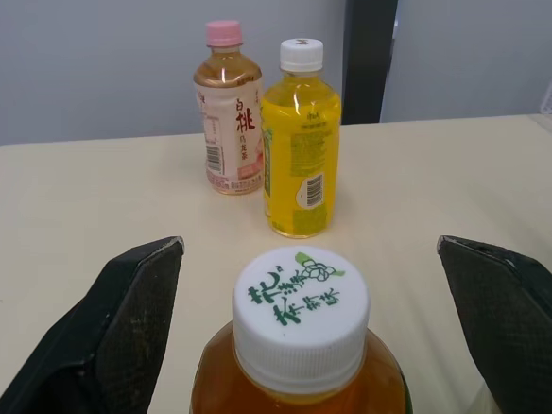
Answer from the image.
Prompt: Distance of the amber plastic tea bottle near 301,312 from the lens?
Response: around 7.2 centimetres

Prompt: Measure how far the amber plastic tea bottle near 301,312 and the spot at pixel 536,271 are from each other.
Response: around 4.6 centimetres

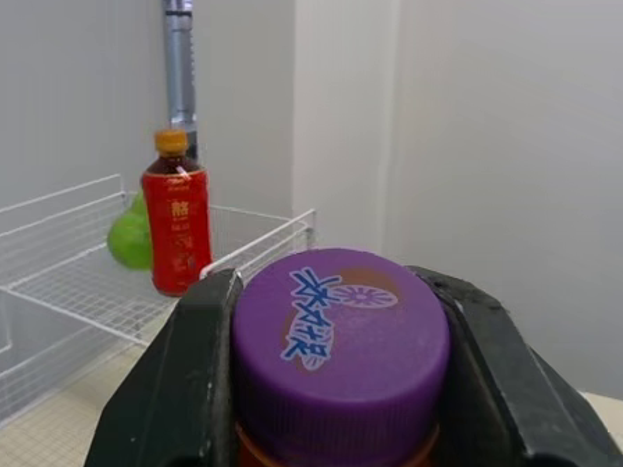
Prompt: Distance of the spot at pixel 232,280 from the lens?
Response: around 8.9 centimetres

Prompt: Measure how far the spot at pixel 162,261 and the cap near 338,334 are from each other.
Response: around 34.9 centimetres

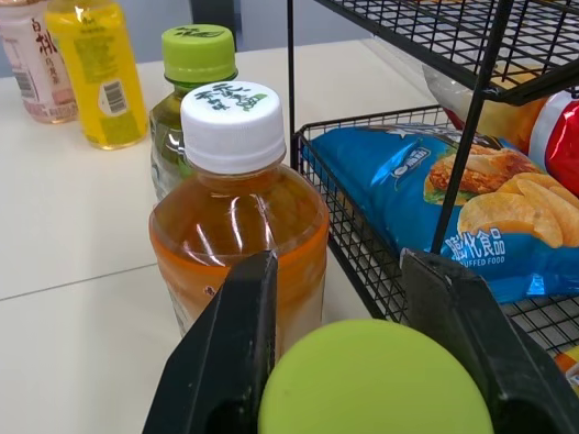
Prompt: Distance of the green-capped bottle near 378,409 from the lens?
Response: around 5.7 centimetres

Prompt: Measure how far the green-capped bottle near 378,409 and the spot at pixel 301,255 are from each other.
Response: around 8.3 centimetres

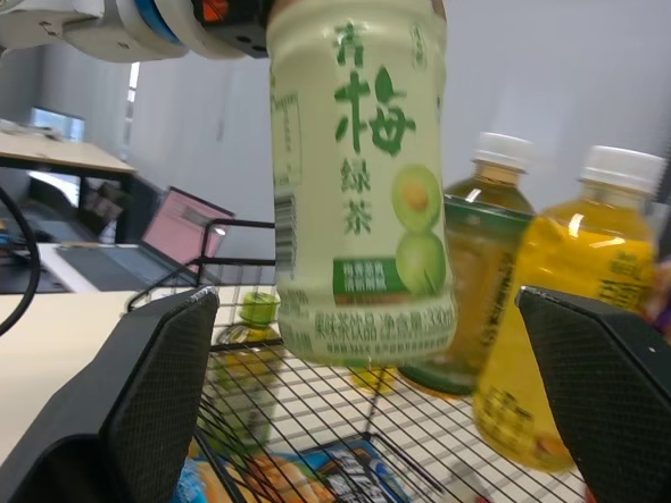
Prompt: Distance of the spot at pixel 151,369 from the lens?
Response: around 6.6 centimetres

Prompt: Measure how far the spot at pixel 632,202 and the spot at pixel 278,123 are from each other.
Response: around 15.7 centimetres

